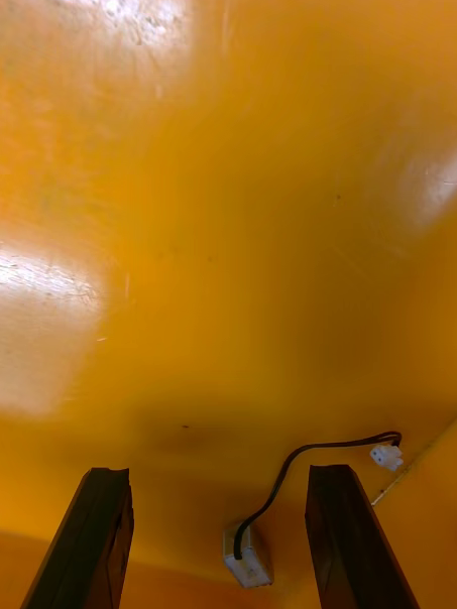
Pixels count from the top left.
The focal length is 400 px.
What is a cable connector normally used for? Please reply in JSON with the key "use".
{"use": "joining a cable to a device or another cable so power or signals can pass"}
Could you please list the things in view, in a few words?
Gripper fingers, small pale block, dark cable, white connector, orange-yellow surface
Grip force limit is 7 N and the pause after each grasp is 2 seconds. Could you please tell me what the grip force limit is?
7 N
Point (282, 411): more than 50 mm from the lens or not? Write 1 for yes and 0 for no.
1
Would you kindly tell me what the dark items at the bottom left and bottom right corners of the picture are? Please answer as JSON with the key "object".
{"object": "gripper fingers"}
